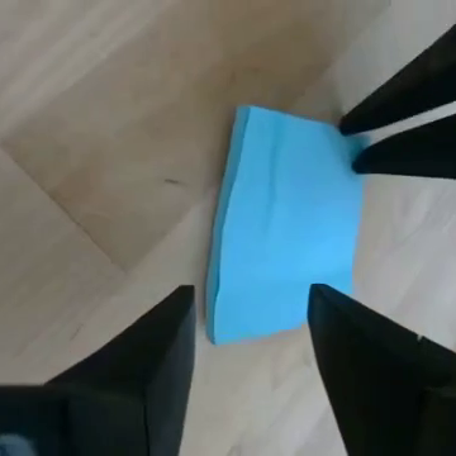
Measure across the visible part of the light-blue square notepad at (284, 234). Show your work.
Physical size ≈ 7.8 cm
Edge pixels: (274, 332), (298, 118)
Size in the image = √((298 − 274)² + (332 − 118)²) = 215 px
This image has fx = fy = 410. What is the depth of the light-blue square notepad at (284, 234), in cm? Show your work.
Depth = focal length × physical size ÷ size in the image = 410 × 7.8 ÷ 215 = 14.9 cm
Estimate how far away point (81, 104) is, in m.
0.10
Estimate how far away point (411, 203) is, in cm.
20.7
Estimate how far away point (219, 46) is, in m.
0.12
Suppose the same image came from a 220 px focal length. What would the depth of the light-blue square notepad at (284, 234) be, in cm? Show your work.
Depth = focal length × physical size ÷ size in the image = 220 × 7.8 ÷ 215 = 8.0 cm
